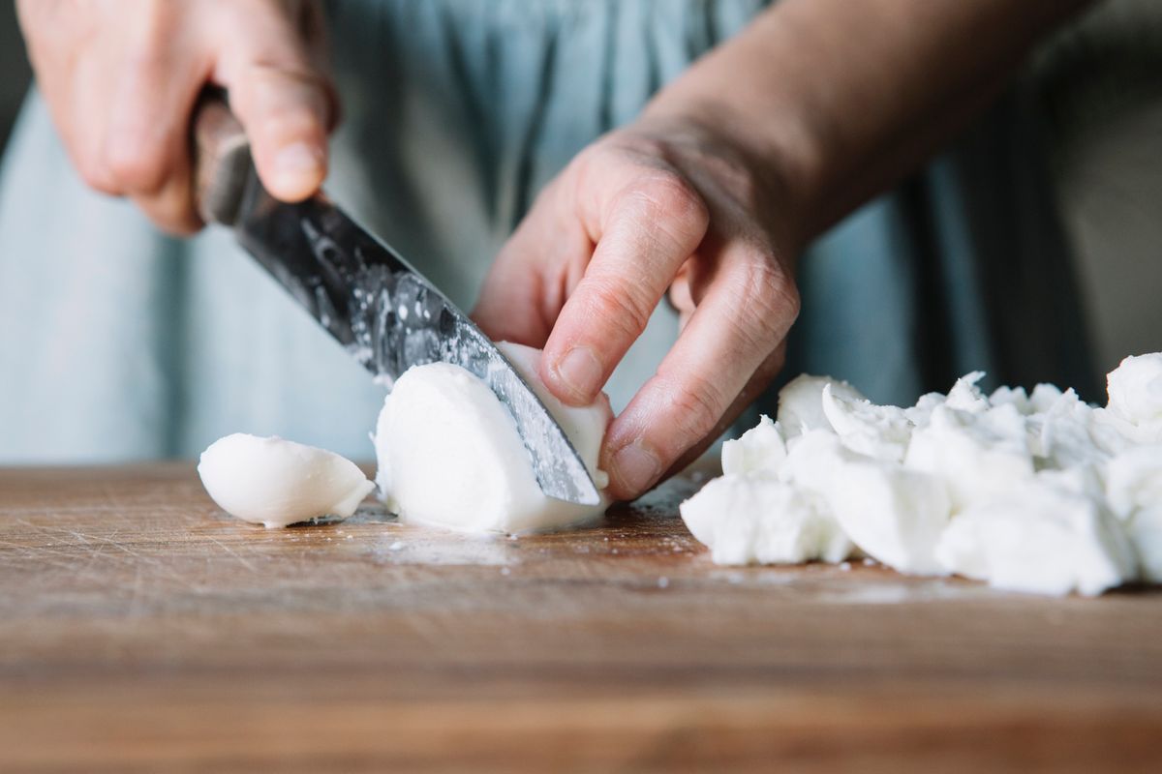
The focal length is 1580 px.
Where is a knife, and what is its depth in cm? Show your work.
Location: (366, 290)
Opposite edges: (192, 140), (596, 489)
Size in pixels = √((596 − 192)² + (489 − 140)²) = 534 px
True size ≈ 17.3 cm
Depth = focal length × true size ÷ size in pixels = 1580 × 17.3 ÷ 534 = 51.2 cm
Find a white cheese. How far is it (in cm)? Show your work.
Location: (476, 452)
Opposite edges: (377, 435), (606, 477)
Size in pixels = √((606 − 377)² + (477 − 435)²) = 233 px
True size ≈ 6.6 cm
Depth = focal length × true size ÷ size in pixels = 1580 × 6.6 ÷ 233 = 44.8 cm
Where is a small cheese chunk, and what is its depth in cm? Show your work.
Location: (1039, 542)
Opposite edges: (941, 537), (1129, 549)
Size in pixels = √((1129 − 941)² + (549 − 537)²) = 188 px
True size ≈ 4.4 cm
Depth = focal length × true size ÷ size in pixels = 1580 × 4.4 ÷ 188 = 37.0 cm
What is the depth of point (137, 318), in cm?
73.1
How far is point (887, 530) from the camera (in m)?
0.38
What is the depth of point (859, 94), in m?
0.62
